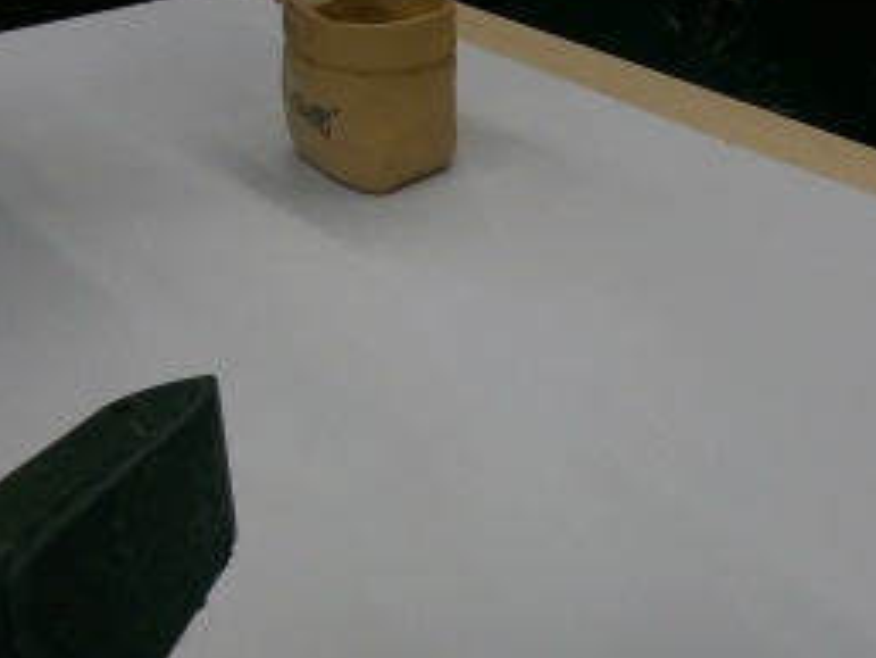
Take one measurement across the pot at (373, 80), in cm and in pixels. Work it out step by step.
Physical size ≈ 7.4 cm
Opposite edges: (284, 71), (455, 71)
Size in the image = 455 − 284 = 171 px
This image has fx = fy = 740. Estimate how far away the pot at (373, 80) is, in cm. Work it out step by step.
Distance = focal length × physical size / size in the image = 740 × 7.4 / 171 = 32.0 cm
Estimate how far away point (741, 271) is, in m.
0.307
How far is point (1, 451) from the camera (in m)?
0.222
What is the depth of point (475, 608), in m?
0.190
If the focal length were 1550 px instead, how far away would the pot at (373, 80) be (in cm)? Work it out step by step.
Distance = focal length × physical size / size in the image = 1550 × 7.4 / 171 = 67.1 cm
